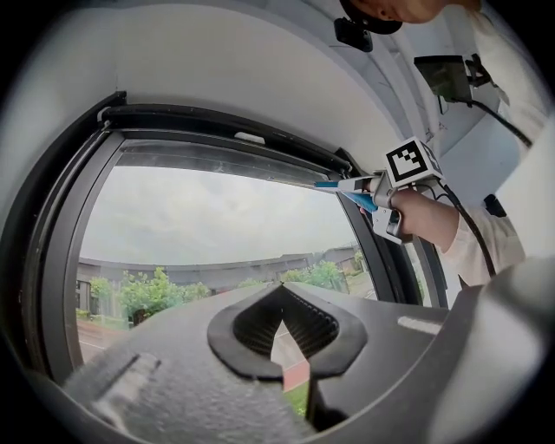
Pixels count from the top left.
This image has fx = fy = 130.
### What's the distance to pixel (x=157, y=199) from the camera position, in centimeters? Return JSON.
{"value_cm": 22.8}

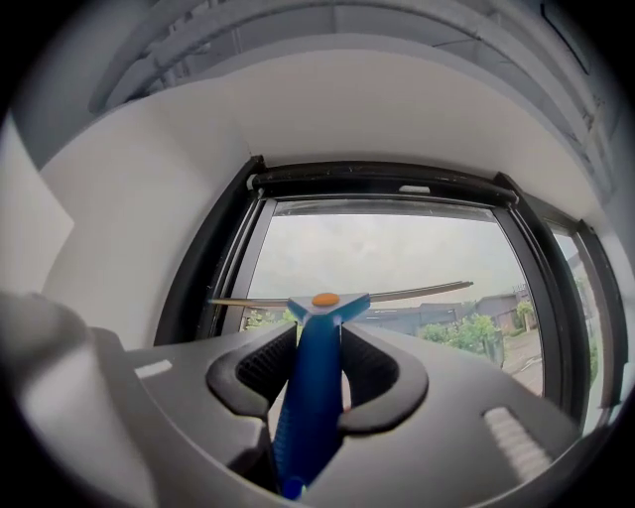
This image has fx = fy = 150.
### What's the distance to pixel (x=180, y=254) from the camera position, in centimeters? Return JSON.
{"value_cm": 20.9}

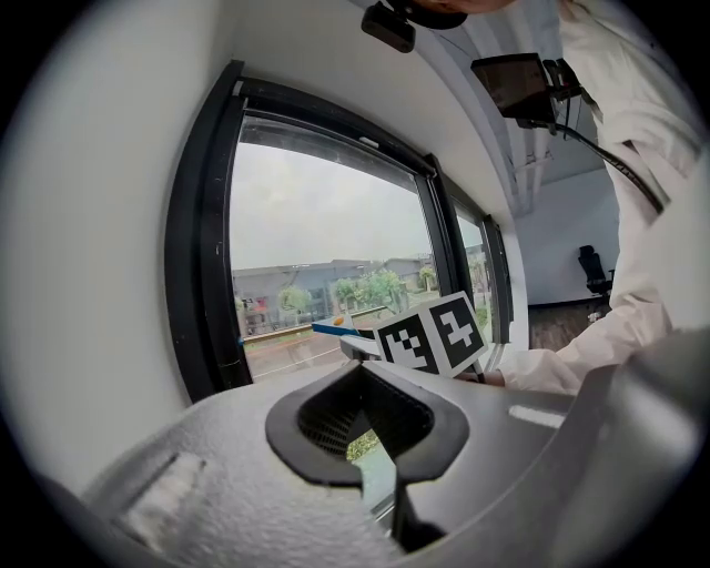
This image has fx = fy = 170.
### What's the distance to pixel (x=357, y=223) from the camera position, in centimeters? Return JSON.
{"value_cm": 52.9}

